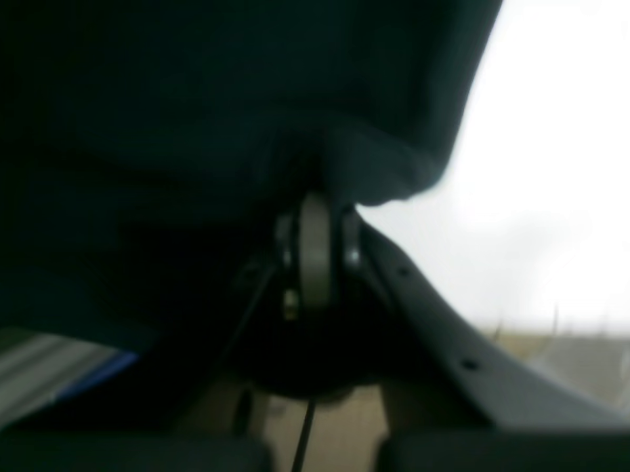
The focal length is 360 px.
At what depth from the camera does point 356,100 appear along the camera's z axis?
156mm

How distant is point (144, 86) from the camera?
6.53 inches

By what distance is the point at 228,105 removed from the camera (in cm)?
16.4

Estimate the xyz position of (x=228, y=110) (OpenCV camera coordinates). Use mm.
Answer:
(-39, -57, 164)

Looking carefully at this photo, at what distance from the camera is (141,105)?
0.167m

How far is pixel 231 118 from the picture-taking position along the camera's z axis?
16.4 centimetres

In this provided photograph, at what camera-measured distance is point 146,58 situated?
16.4 cm

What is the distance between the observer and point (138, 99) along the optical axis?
0.167 meters

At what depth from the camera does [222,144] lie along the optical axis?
0.537ft

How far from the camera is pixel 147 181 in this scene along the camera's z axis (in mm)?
159

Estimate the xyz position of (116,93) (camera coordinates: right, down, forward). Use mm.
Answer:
(-90, -65, 167)

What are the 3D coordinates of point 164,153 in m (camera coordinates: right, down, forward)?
(-0.068, -0.037, 0.165)
